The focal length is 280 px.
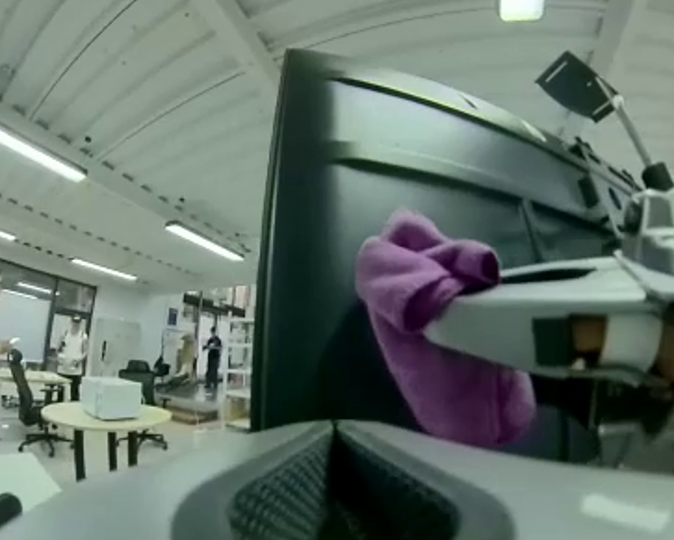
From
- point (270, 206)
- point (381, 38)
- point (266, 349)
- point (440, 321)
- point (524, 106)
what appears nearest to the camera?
point (440, 321)

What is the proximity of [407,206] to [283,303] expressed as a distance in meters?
0.148

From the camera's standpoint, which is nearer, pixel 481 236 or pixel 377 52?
pixel 481 236

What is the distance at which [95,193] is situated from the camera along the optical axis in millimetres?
2393

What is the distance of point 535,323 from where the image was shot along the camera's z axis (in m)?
0.095

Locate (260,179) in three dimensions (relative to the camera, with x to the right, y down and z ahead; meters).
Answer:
(-0.723, -0.880, 2.572)

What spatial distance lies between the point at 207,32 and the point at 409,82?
1.586 m

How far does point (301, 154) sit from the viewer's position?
0.873 feet

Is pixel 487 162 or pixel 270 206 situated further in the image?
pixel 487 162

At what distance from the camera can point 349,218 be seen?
9.67 inches

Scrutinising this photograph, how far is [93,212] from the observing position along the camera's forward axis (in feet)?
8.932

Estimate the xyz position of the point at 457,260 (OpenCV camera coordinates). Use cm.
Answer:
(6.0, -0.5, 13.4)

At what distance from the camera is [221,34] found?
1082 millimetres

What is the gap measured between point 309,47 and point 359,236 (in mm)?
1707

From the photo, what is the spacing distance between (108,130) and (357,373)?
2698 mm

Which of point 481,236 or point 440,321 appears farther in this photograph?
point 481,236

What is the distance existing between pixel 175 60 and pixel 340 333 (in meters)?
2.006

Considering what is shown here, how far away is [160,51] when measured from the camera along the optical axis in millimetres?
1257

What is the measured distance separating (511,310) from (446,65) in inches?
77.02

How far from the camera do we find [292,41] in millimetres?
1344

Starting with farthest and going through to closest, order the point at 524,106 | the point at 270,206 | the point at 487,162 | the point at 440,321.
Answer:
the point at 524,106 > the point at 487,162 > the point at 270,206 > the point at 440,321

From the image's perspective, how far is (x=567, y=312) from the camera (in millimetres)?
85

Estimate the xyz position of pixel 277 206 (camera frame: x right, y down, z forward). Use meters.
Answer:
(-0.053, -0.057, 0.244)
